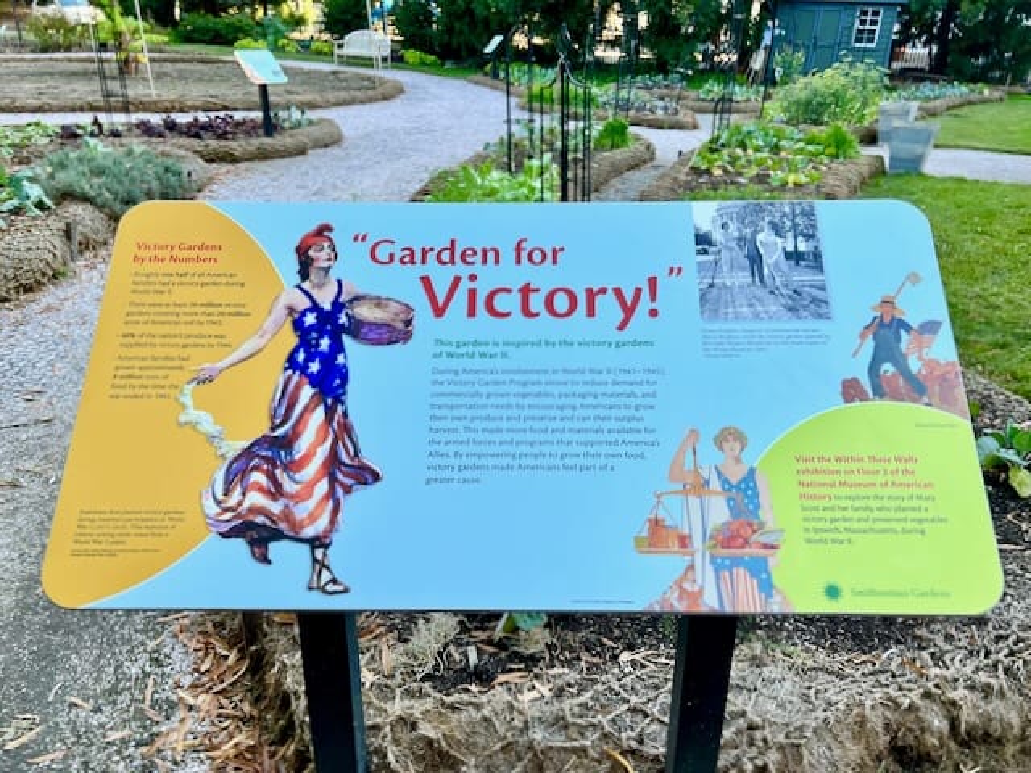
Question: Taking the point at (485, 271) as the closer one, how much farther is the green shrub located at (113, 176)? No need to be exact.
Answer: ~2.9 m.

Question: Estimate the camera's range to the informational sign panel located at (527, 414). No need to be exact.
Answer: ~1.3 m.

Question: Pick the farther one: the point at (627, 549) or the point at (12, 305).
Answer: The point at (12, 305).

Question: I'd like the distance from the camera to the point at (907, 487). No need to be exact.
Answer: ~1.3 m.

Question: Find the real distance, not the image one, between the informational sign panel located at (527, 414) and the green shrub located at (113, 176). No need to be exact.
Answer: ~3.4 m.

Question: Any idea how far the point at (627, 549) is from the point at (907, 487)? No need to be exact.
Answer: ~0.3 m.

